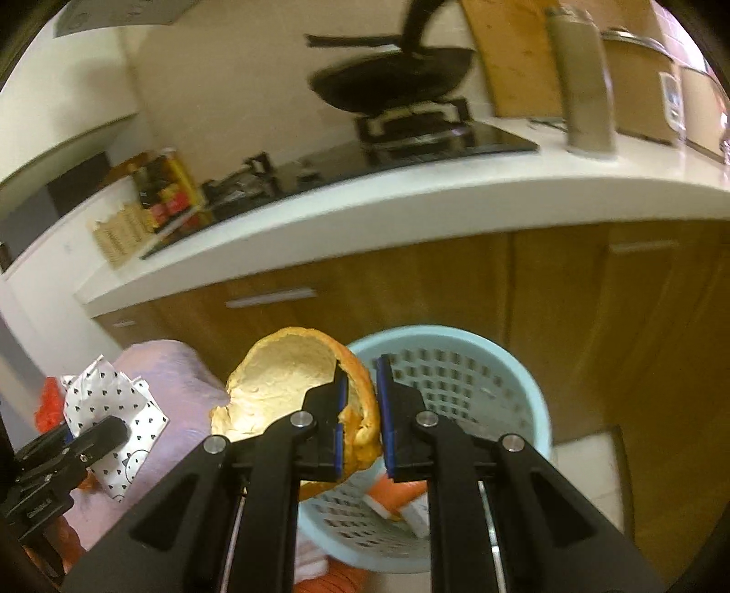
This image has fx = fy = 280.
Operator: Kindly provide the distance between pixel [377, 499] and the large orange peel at [292, 383]. Roughly is fine.
Robot: As the crow flies, pixel [377, 499] to the large orange peel at [292, 383] is 30 centimetres.
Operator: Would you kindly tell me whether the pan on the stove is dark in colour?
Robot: Yes, it is dark.
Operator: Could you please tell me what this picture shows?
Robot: A gripper is holding a piece of orange peel over a pale blue-green bin with holes in it, in a kitchen with a white worktop, wooden cupboards and a black pan on the stove.
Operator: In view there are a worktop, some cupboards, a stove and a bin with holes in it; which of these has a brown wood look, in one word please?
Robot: Cupboards
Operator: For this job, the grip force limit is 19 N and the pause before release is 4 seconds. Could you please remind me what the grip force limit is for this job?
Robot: The grip force limit is 19 N.
Operator: What distance separates the large orange peel at [292, 383] from the camera? Roughly is fine.
Robot: The z-distance from the camera to the large orange peel at [292, 383] is 13 centimetres.
Operator: Depth to pixel [557, 145], please. Roughly is fine.
Robot: The range from the camera to pixel [557, 145] is 26 centimetres.
